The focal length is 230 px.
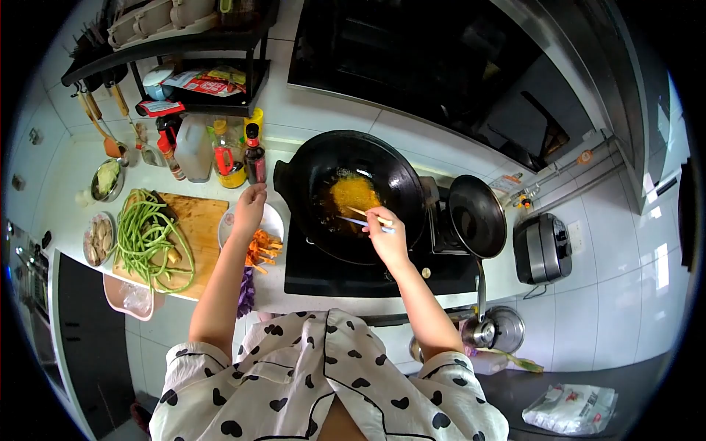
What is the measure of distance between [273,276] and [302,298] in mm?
101

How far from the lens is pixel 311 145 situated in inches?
21.31

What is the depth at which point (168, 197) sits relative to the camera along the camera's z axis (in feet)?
1.747

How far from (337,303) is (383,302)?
0.146m

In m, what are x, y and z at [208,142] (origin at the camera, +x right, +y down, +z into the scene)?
(-0.405, -0.210, 0.541)

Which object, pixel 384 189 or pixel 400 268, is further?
pixel 384 189

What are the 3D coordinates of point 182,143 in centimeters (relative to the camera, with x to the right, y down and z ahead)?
(-41.4, -17.7, 43.3)

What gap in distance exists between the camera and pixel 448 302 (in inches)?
28.40

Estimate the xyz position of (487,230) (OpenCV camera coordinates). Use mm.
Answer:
(543, 62, 756)

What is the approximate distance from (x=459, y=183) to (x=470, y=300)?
1.496 feet

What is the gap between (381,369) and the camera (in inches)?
10.47

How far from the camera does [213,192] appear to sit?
0.611 m

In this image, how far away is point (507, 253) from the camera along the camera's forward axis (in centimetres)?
90.2

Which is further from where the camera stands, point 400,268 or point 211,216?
point 211,216

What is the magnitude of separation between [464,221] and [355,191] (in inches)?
17.24

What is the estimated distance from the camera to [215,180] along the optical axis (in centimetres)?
62.8

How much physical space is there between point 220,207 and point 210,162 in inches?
5.59

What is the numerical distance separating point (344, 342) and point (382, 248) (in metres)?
0.184

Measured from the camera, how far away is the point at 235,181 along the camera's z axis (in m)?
0.612

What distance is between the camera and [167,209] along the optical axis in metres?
0.508
